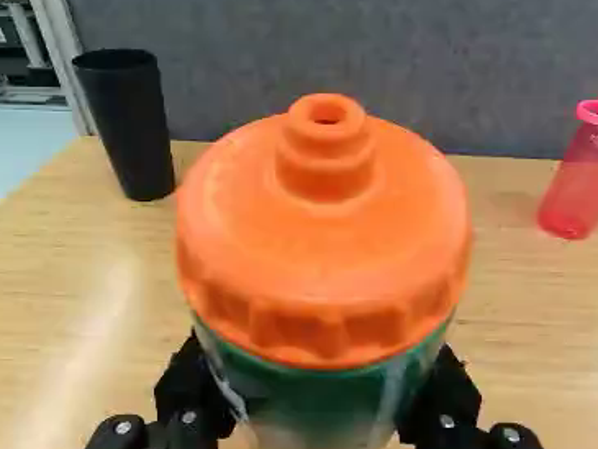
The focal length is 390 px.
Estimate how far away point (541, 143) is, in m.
0.641
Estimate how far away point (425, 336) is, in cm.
8.3
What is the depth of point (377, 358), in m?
0.079
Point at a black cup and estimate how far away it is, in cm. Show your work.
Position in the image: (117, 77)
Opposite edges: (99, 133), (162, 111)
Apparent span = √((162 - 99)² + (133 - 111)²) = 67 px
True span ≈ 7.4 cm
Depth = focal length · true span / apparent span = 390 · 7.4 / 67 = 43.1 cm
